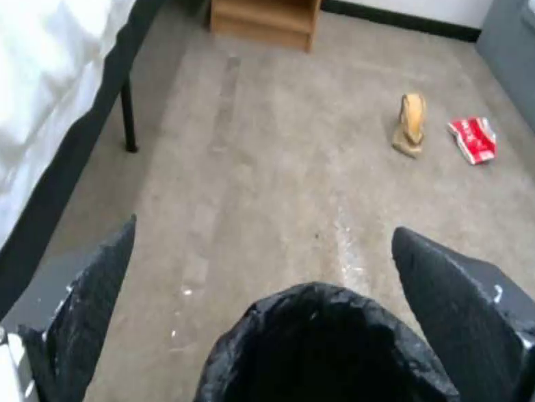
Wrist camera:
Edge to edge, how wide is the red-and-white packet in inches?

4.9 in

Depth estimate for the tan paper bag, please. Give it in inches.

39.3 in

